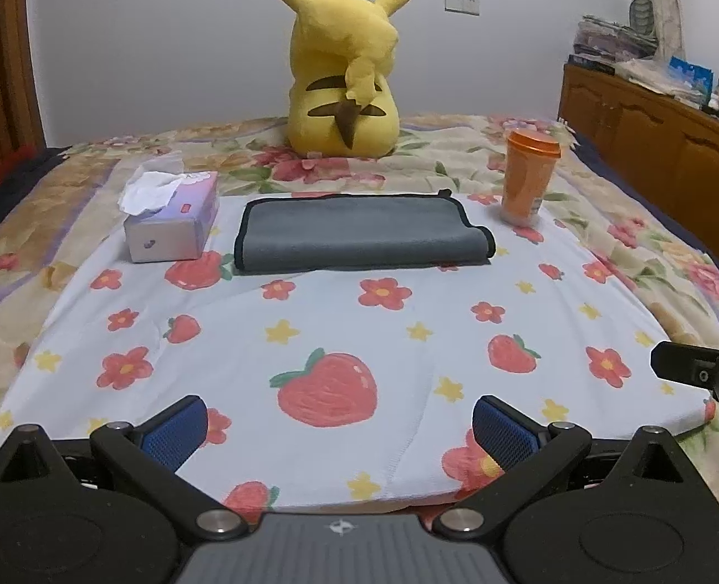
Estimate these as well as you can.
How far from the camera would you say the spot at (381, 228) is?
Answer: About 49.7 cm.
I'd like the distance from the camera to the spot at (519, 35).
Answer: About 157.6 cm.
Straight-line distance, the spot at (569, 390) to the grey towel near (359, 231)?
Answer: About 29.1 cm.
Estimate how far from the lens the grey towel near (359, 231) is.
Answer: About 48.4 cm.
